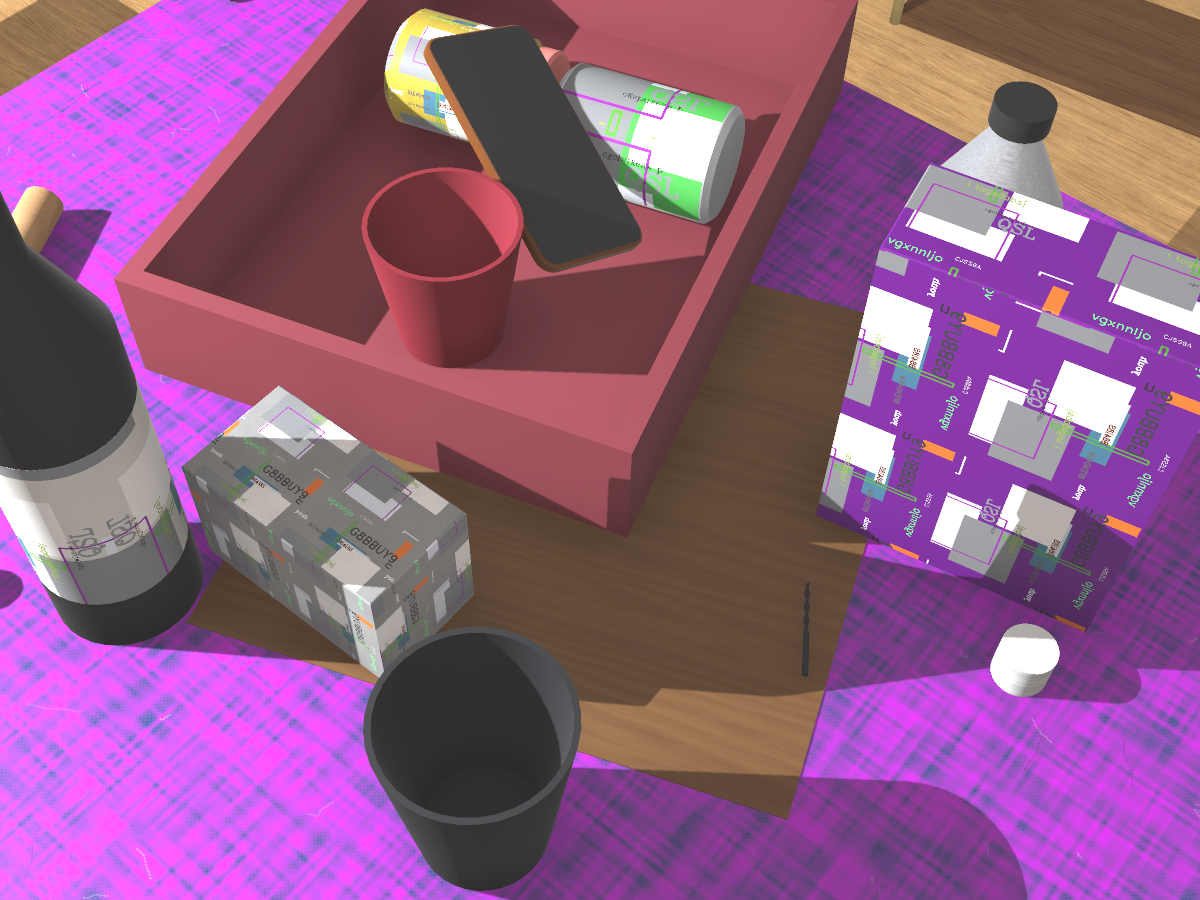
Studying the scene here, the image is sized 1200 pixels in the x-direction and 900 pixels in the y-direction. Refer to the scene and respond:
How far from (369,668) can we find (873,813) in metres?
0.255

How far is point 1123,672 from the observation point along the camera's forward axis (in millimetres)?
748

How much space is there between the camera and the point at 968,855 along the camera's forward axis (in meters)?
0.688

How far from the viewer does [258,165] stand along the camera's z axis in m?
0.880

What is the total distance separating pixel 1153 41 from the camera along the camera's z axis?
7.524 feet

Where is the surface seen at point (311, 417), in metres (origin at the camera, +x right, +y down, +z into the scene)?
(-0.144, -0.016, 0.739)

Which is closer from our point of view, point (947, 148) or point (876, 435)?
point (876, 435)

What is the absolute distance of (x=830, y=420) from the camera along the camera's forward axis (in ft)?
2.760

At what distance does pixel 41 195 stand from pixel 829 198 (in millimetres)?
492

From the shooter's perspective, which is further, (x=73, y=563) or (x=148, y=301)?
(x=148, y=301)

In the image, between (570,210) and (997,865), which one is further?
(570,210)

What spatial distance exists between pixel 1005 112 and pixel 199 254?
45.0 cm

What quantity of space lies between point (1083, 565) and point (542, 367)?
319 mm

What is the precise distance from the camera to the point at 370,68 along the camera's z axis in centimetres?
98.0

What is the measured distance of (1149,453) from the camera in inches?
25.49

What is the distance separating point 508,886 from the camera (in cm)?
67.5

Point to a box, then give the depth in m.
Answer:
[332,529], 0.699 m

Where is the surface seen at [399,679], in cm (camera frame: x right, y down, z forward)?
(-8.5, 9.8, 62.8)
